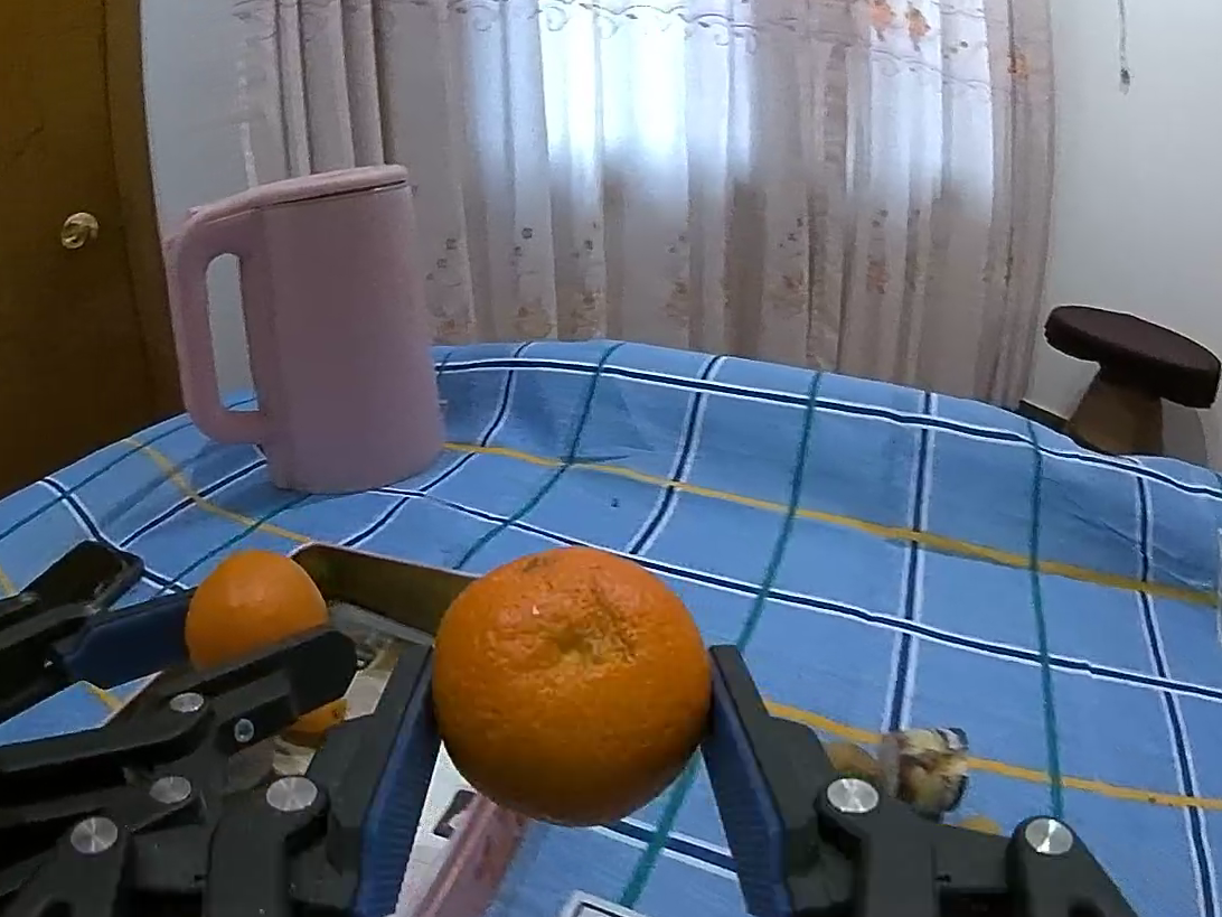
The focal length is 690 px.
Q1. If the picture were flipped upside down, would the pink jug be above the orange located at [572, 675]?
Options: no | yes
A1. no

Q2. Compared with panning right, does panning the camera left carry less or more chance of the pink jug blocking the middle of the view?
Options: more | less
A2. more

Q3. If someone denied that the orange located at [572, 675] is nearer the camera than the pink jug, would they be right or wrong?
Options: right | wrong
A3. wrong

Q4. In a left-right mirrored copy of the photo, which side of the orange located at [572, 675] is the pink jug on, left or right?
Options: right | left
A4. right

Q5. Centered and lined up on top of the orange located at [572, 675], would the pink jug extend past both ends of it?
Options: no | yes
A5. yes

Q6. With depth measured from the camera, does `depth(the orange located at [572, 675]) > depth(the pink jug)` hold?
Options: yes | no
A6. no

